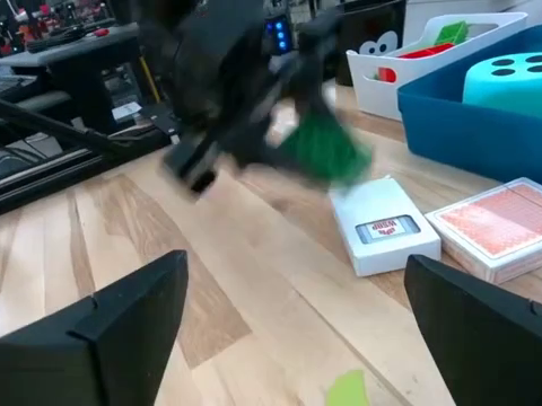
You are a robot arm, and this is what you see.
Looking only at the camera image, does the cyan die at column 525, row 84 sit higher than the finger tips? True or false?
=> True.
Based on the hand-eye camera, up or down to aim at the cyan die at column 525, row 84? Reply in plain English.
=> That's a move up.
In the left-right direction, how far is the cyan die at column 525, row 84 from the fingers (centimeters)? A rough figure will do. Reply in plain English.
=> That's 19 cm right.
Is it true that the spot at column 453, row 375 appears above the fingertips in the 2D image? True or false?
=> False.
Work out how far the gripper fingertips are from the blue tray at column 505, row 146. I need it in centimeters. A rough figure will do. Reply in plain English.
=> The gap is 27 cm.
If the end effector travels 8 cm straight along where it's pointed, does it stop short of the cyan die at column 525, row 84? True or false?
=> True
